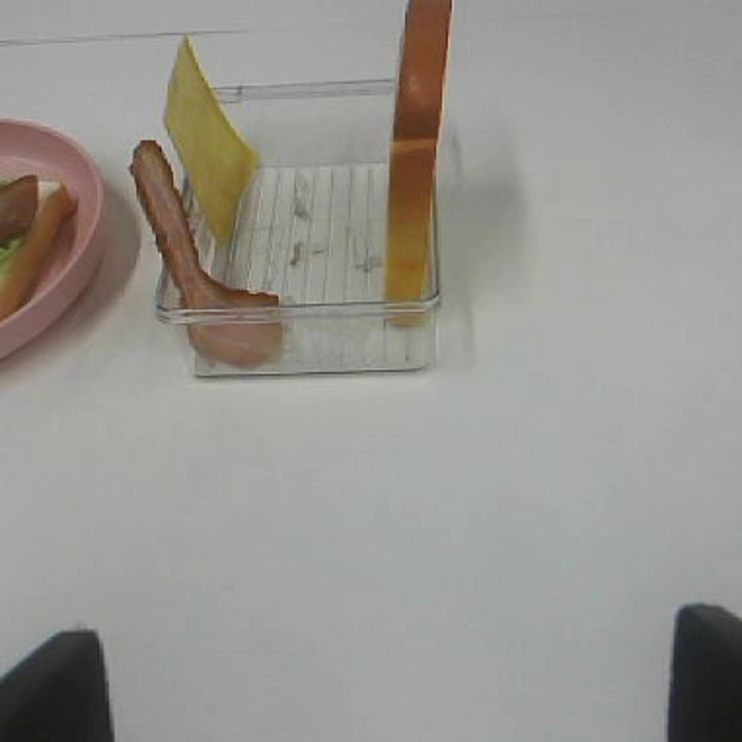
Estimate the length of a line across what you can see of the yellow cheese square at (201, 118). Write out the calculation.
Real size ≈ 8.9 cm
Edges: (177, 55), (238, 211)
Apparent size = √((238 - 177)² + (211 - 55)²) = 168 px
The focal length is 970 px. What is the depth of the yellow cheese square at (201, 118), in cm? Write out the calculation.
Distance from the camera = focal length · real size / apparent size = 970 · 8.9 / 168 = 51.4 cm
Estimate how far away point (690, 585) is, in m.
0.390
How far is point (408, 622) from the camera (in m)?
0.388
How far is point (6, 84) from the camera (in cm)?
66.6
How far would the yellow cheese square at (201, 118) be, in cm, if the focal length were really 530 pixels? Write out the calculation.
Distance from the camera = focal length · real size / apparent size = 530 · 8.9 / 168 = 28.1 cm
